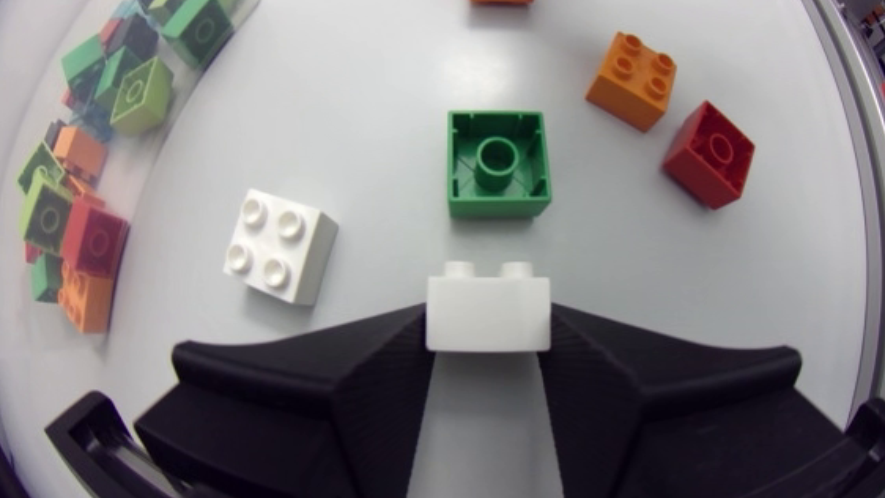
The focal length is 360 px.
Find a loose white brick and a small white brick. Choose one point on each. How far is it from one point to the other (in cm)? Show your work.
Loose white brick: pixel (281, 246), depth ≈ 10.1 cm
Small white brick: pixel (488, 308), depth ≈ 9.0 cm
Offset across the image ≈ 6.8 cm
Depth offset = 10.1 - 9.0 = 1.1 cm
Total distance = √(offset across the image² + depth offset²) = √(6.8² + 1.1²) = 6.9 cm
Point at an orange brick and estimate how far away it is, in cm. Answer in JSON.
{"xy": [633, 79], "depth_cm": 12.9}
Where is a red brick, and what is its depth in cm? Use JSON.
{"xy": [706, 153], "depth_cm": 12.4}
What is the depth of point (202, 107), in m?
0.132
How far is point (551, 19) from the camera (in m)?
0.157
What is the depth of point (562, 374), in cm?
8.0
